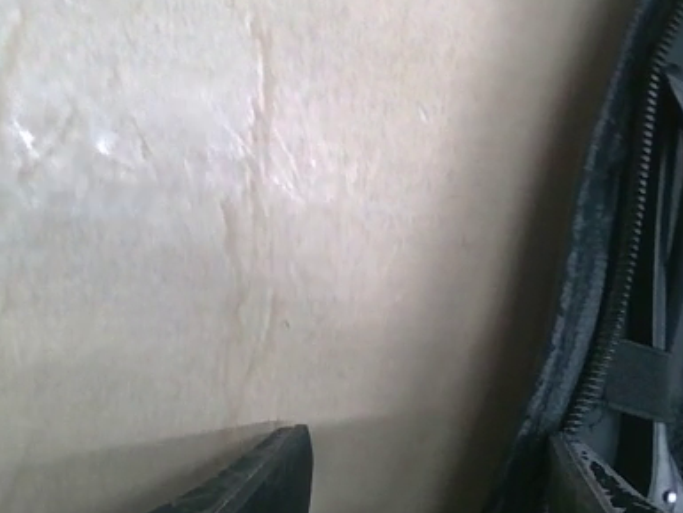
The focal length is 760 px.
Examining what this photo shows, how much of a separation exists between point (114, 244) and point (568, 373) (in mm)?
99

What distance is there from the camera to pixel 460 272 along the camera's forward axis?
170 mm

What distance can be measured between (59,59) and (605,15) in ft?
0.41

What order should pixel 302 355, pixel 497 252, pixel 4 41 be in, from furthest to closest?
1. pixel 497 252
2. pixel 302 355
3. pixel 4 41

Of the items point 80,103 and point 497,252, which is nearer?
point 80,103

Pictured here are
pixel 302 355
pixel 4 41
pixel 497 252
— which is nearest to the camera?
pixel 4 41

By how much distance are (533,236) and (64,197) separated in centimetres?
10.2

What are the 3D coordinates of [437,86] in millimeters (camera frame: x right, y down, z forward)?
(21, -36, 164)

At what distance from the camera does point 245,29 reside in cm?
14.3

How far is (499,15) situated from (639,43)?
3.4 cm

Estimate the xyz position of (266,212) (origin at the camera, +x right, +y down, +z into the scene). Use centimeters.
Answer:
(-1.3, -0.8, 14.7)

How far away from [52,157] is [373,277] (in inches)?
2.46

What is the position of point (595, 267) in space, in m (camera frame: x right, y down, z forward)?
(0.059, 0.002, 0.172)

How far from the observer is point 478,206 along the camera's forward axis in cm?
17.1

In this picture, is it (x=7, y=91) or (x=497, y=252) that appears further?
(x=497, y=252)

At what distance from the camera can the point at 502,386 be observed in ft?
0.58

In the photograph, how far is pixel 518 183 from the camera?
0.18 metres

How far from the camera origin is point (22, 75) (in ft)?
0.42

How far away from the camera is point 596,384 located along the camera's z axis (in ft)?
0.57

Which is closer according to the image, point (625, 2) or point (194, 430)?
point (194, 430)

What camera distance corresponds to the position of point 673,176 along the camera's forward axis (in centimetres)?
18.9

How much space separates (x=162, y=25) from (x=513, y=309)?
0.316ft

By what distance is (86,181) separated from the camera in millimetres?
132
